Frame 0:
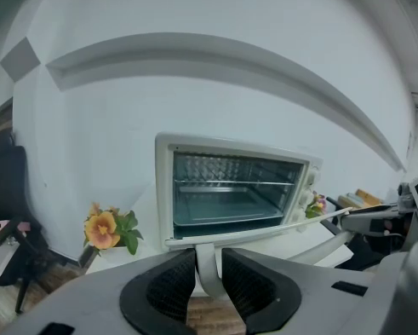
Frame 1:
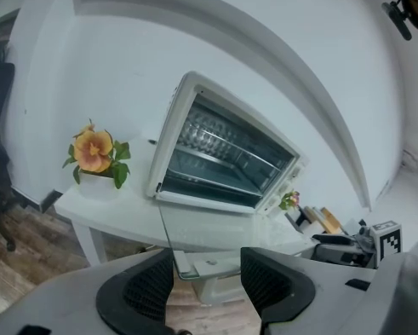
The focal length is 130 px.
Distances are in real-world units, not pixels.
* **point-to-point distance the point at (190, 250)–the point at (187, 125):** 16 inches
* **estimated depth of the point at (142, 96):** 23 inches
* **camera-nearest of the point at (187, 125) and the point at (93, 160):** The point at (93, 160)
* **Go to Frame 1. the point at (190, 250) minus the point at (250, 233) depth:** -4 inches
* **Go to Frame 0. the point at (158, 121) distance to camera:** 25 inches
